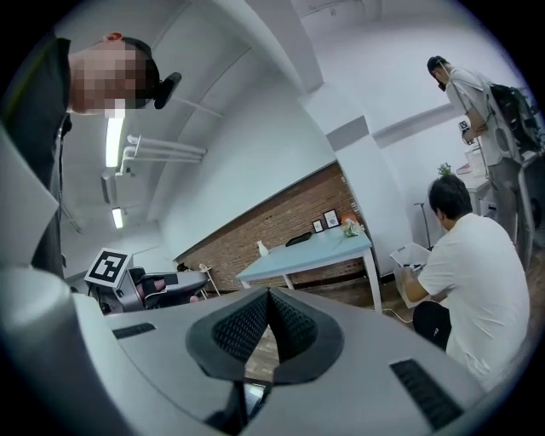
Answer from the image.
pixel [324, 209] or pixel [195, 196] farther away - pixel [195, 196]
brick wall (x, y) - [282, 222]
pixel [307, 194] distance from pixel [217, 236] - 196 cm
